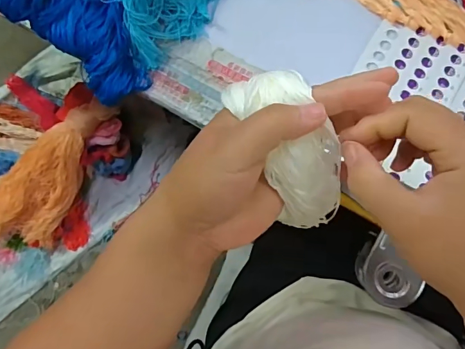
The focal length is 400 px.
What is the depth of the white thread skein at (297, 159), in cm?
25.0
